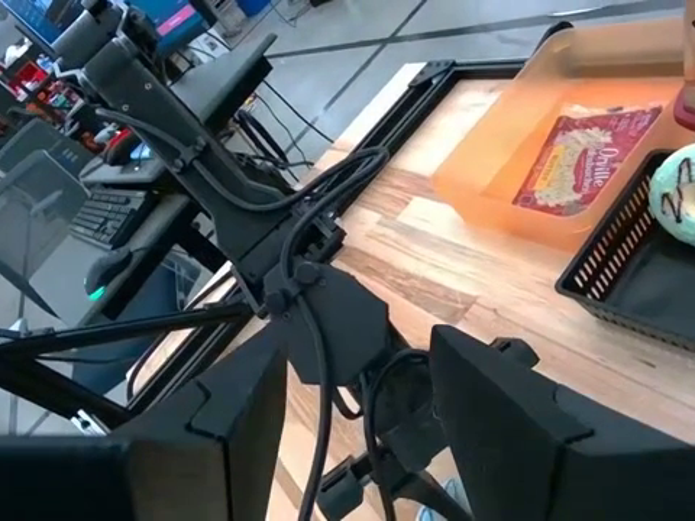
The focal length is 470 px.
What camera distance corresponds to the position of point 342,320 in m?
0.259

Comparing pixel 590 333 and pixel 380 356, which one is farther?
pixel 590 333

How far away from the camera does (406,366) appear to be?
272 millimetres

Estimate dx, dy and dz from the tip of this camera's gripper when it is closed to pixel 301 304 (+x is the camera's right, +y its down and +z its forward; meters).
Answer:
(-0.029, 0.005, 0.149)

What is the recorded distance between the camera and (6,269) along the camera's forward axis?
5.291ft

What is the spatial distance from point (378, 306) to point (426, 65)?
678 millimetres

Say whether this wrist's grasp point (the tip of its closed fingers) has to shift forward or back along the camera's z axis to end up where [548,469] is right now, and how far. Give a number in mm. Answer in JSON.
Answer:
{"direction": "back", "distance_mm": 48}

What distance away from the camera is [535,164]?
0.545m

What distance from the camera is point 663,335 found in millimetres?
351

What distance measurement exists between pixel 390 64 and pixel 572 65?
2.851 m

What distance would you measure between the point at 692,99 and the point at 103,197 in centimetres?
128.1

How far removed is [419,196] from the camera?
64.5cm

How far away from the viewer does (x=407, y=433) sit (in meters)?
0.271

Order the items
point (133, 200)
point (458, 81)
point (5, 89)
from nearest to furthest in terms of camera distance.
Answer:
1. point (458, 81)
2. point (133, 200)
3. point (5, 89)

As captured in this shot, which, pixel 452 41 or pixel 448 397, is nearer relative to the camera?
pixel 448 397

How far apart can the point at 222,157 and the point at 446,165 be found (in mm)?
293

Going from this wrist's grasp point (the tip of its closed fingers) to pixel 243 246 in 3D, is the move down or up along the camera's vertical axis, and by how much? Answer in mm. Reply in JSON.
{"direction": "up", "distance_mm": 29}

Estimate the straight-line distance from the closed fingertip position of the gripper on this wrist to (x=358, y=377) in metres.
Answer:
0.157

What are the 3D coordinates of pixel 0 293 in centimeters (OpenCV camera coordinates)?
(-313.6, 29.5, 401.6)

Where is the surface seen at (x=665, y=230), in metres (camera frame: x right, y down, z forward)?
(0.273, -0.025, 0.420)

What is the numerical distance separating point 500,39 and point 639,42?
91.73 inches

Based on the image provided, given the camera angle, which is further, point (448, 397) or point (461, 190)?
point (461, 190)

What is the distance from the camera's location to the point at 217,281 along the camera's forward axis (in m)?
0.795

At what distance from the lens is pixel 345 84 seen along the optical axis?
3.453m

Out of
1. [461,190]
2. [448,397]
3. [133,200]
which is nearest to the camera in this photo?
[448,397]

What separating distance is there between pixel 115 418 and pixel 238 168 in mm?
467

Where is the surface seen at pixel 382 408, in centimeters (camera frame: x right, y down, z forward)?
(2.0, 8.6, 27.2)
